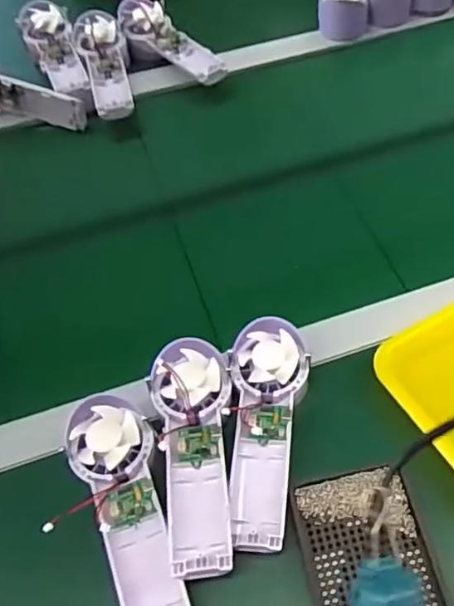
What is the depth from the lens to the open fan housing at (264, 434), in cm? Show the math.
Edge pixels: (269, 316), (267, 553)
True size across the view ≈ 18.3 cm
Apparent size = √((269 − 267)² + (553 − 316)²) = 237 px
Focal length ≈ 560 px
Distance = focal length × true size ÷ apparent size = 560 × 18.3 ÷ 237 = 43.2 cm
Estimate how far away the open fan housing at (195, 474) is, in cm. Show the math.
Edge pixels: (183, 338), (214, 577)
True size across the view ≈ 18.0 cm
Apparent size = √((214 − 183)² + (577 − 338)²) = 241 px
Distance = focal length × true size ÷ apparent size = 560 × 18.0 ÷ 241 = 41.8 cm
